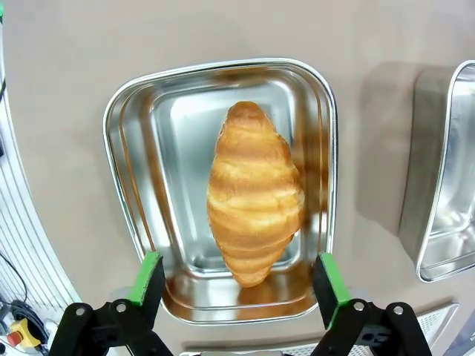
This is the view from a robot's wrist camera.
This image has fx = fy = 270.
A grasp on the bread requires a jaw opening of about 6.6 centimeters.
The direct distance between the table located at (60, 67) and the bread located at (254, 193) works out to 18.7 centimeters.
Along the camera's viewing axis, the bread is 16.4 centimeters out.
